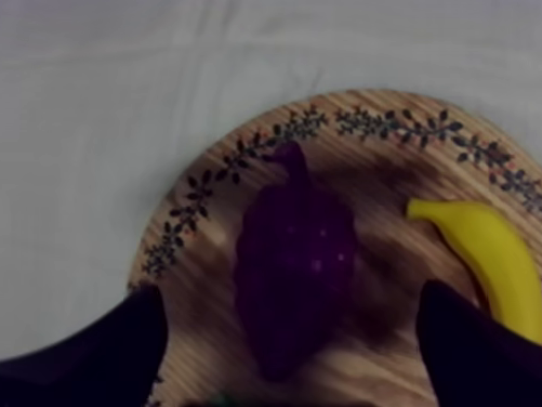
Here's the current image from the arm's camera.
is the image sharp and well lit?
No, it's dim and a bit blurry, with dark areas losing detail.
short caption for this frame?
Gripper over grapes and banana on a plate
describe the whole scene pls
A round wood-look plate with a dark leafy border sits on a pale cloth, holding a purple bunch of grapes and a yellow banana that's cut off at the right edge. Two dark gripper fingers come in from the lower left and lower right. A bit of something green just shows at the bottom edge.
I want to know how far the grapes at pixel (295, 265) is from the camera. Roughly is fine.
8 in
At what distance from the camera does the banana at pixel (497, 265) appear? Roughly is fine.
8 in
